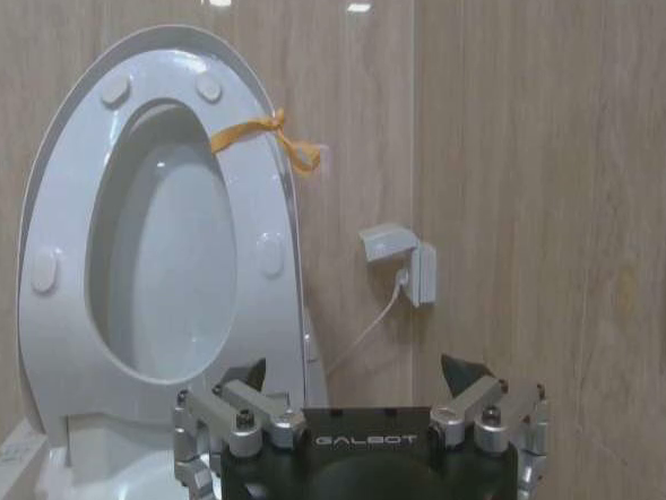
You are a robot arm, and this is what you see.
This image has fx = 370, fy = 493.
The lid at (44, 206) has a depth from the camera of 0.490 meters.
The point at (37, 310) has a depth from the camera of 0.468 meters.
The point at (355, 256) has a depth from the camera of 0.865 meters.
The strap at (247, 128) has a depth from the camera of 0.524 meters.
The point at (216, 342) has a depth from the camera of 0.570 meters.
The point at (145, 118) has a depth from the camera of 0.535 meters.
